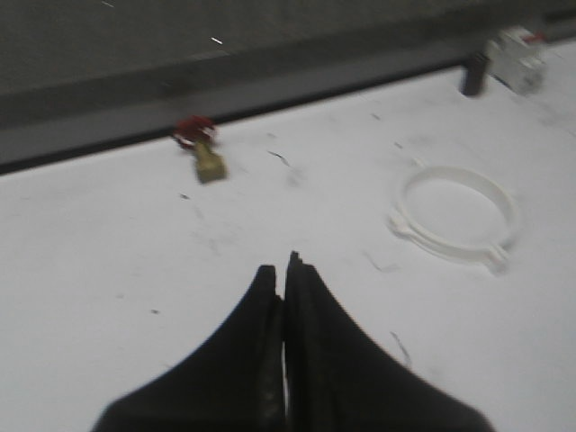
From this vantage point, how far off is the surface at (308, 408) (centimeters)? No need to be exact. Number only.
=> 7
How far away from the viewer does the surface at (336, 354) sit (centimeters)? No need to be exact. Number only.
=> 7
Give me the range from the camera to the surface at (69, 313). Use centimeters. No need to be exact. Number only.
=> 38
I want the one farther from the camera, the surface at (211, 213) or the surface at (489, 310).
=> surface at (211, 213)
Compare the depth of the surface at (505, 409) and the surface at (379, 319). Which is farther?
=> surface at (379, 319)
